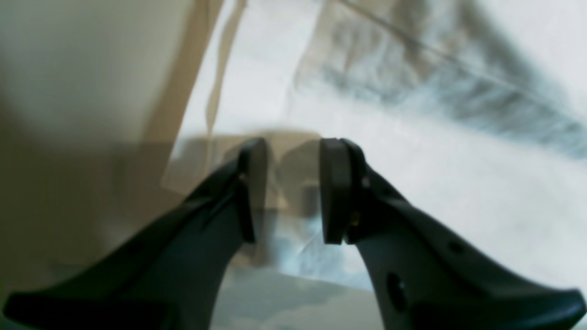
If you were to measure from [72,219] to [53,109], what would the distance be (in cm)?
6.4

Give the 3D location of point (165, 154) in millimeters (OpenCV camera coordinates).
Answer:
(-71, -7, 133)

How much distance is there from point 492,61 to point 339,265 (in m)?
0.12

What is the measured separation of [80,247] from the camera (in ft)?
0.49

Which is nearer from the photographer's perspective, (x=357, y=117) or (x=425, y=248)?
(x=425, y=248)

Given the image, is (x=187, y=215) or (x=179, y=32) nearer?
(x=187, y=215)

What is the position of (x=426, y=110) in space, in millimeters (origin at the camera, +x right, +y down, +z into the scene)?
(63, -28, 122)

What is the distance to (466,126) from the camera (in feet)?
0.40

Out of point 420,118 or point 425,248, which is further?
point 420,118

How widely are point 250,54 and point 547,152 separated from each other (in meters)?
0.15

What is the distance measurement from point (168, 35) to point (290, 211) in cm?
10.7

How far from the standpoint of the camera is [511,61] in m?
0.11

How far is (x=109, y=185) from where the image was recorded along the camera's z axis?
139mm

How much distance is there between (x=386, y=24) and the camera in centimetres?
11.5

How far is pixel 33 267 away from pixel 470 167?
263 millimetres

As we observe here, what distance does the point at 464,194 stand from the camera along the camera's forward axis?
0.13m

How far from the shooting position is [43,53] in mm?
125

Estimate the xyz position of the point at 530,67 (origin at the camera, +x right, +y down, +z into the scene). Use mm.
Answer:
(106, -46, 112)

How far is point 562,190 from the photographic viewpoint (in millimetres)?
123

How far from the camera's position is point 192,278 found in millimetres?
69

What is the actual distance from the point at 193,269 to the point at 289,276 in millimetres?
82
